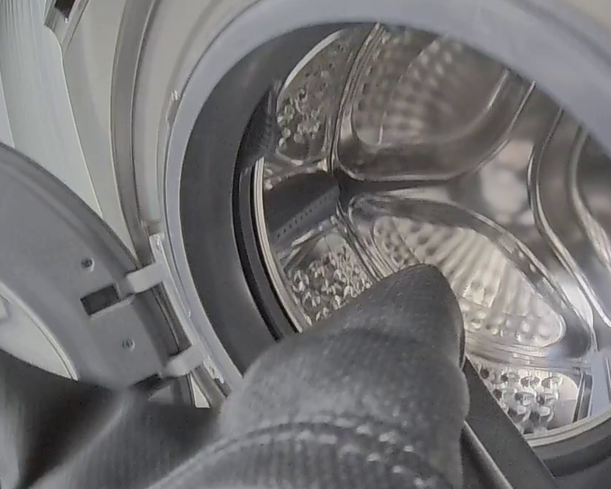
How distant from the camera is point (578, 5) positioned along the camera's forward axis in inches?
2.68

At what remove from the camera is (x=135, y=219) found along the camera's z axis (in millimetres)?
321

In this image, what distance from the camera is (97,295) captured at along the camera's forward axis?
0.923 feet

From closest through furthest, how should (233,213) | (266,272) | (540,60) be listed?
1. (540,60)
2. (233,213)
3. (266,272)

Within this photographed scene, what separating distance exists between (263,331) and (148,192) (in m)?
0.144

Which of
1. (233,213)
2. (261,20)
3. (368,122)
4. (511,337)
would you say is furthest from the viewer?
(368,122)

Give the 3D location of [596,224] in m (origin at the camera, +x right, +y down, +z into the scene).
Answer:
(0.295, -0.016, 0.309)

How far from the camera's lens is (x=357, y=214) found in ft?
1.781

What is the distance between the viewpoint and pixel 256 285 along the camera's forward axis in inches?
12.75

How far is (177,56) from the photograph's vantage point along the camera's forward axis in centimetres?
20.2

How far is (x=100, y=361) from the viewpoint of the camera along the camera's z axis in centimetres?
28.5

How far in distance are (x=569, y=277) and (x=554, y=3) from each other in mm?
374

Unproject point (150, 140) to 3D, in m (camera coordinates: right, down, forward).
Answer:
(-0.111, -0.070, 0.260)

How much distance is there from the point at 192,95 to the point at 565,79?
6.92 inches

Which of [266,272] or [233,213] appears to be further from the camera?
[266,272]

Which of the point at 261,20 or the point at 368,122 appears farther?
the point at 368,122

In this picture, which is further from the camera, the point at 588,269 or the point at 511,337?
the point at 511,337

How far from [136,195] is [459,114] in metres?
0.330

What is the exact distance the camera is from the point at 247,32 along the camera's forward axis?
14.8cm

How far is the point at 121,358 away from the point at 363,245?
369mm

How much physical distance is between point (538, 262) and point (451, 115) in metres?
0.197

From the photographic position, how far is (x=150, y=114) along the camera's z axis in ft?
0.807

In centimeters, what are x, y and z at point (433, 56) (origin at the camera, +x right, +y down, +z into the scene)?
(13.9, -21.7, 38.3)
